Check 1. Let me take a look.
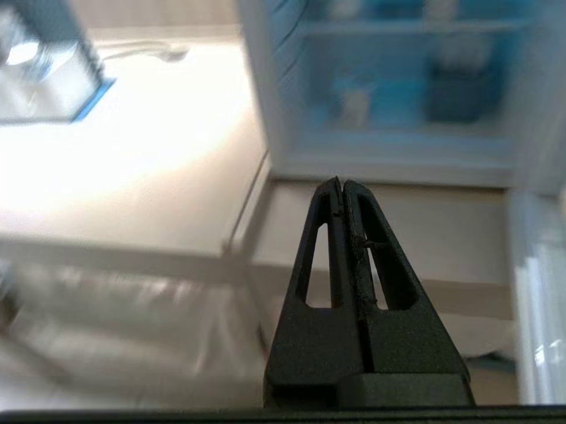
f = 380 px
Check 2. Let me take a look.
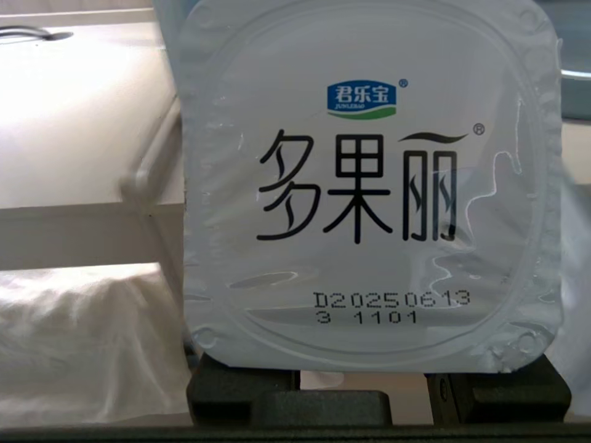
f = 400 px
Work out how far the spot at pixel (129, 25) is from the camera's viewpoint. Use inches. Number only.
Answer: 36.7
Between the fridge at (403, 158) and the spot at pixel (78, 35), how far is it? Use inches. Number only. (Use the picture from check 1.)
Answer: 29.2
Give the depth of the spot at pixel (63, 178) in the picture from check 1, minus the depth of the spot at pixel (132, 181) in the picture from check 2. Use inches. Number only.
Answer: 11.4
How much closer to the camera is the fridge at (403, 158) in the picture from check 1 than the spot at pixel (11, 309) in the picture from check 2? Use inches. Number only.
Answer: 8.7
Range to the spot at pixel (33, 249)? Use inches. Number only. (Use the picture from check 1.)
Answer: 25.0
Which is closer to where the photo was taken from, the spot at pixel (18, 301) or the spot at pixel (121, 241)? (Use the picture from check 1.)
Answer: spot at pixel (121, 241)
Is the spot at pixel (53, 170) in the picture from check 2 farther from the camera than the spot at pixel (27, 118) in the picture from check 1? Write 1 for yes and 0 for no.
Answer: 0
